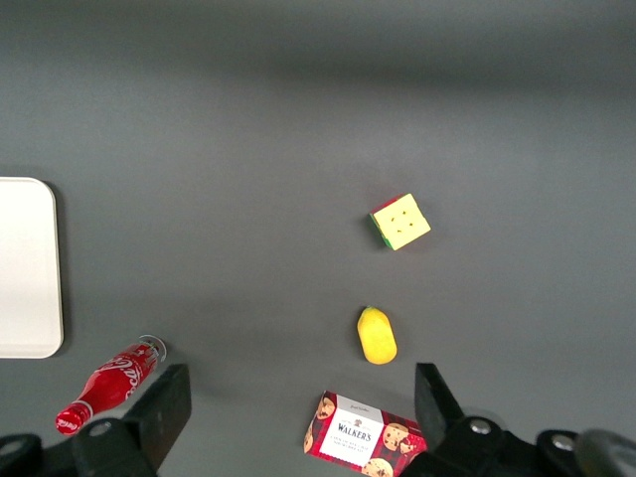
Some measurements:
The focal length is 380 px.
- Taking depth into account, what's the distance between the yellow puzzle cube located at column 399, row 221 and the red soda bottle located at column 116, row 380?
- ~40.6 centimeters
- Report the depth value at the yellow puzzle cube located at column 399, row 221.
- ~50.6 centimeters
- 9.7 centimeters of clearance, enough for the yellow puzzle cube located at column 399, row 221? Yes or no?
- yes
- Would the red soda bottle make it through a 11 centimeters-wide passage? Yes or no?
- yes
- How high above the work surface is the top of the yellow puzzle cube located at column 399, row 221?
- ~5.5 centimeters
